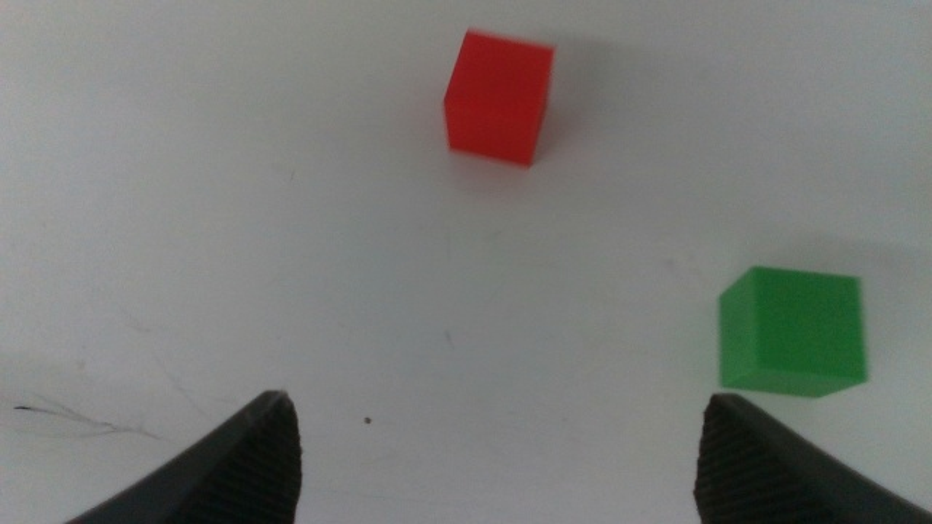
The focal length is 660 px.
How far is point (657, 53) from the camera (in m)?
0.419
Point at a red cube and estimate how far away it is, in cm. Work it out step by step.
Position in the image: (500, 80)
Edge pixels: (483, 154), (509, 38)
Size in the image = sqrt((509 - 483)^2 + (154 - 38)^2) = 119 px
True size ≈ 6.5 cm
Distance from the camera = focal length * true size / size in the image = 660 * 6.5 / 119 = 36.1 cm
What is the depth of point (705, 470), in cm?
11.5
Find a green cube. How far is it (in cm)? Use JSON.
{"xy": [791, 334], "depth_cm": 30.5}
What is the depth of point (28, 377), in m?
0.353
